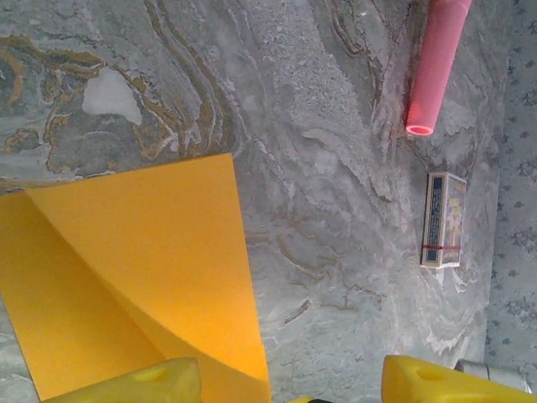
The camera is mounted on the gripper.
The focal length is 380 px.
Question: In which lateral direction, left or right, does the paper seen at x=120, y=270 sit relative to the gripper?
Answer: left

Question: Distance and direction, both horizontal and vertical, from the gripper's aim to the pink microphone seen at x=447, y=14?
Answer: 12.5 centimetres to the right, then 10.0 centimetres up

Question: Distance from the end of the fingers to the small box seen at x=447, y=189, please.
Answer: 30.7 centimetres

Question: how far ahead along the gripper direction is the pink microphone seen at x=447, y=14
Answer: 27.9 centimetres

Question: Along the direction of approach, how far does the paper seen at x=120, y=270 lie ahead of the tips?
Answer: 5.3 centimetres

